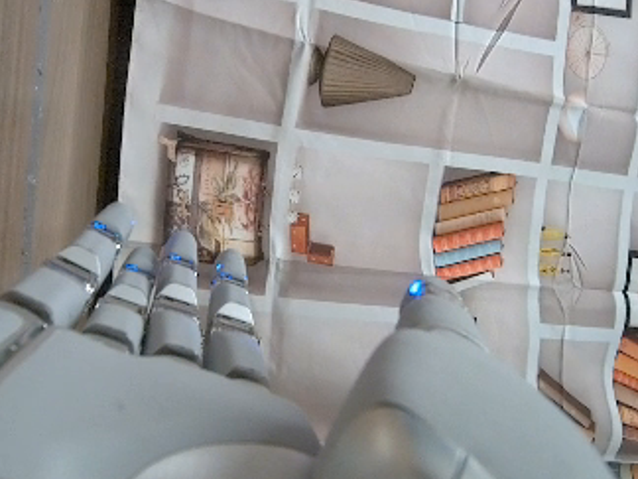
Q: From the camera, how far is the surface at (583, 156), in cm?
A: 65.1 centimeters
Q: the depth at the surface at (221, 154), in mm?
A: 501 millimeters
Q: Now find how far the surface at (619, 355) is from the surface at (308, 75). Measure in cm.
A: 56.1 centimeters
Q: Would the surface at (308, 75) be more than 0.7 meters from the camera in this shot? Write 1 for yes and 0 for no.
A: 0
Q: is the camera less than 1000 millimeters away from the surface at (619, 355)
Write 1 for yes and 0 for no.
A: 1
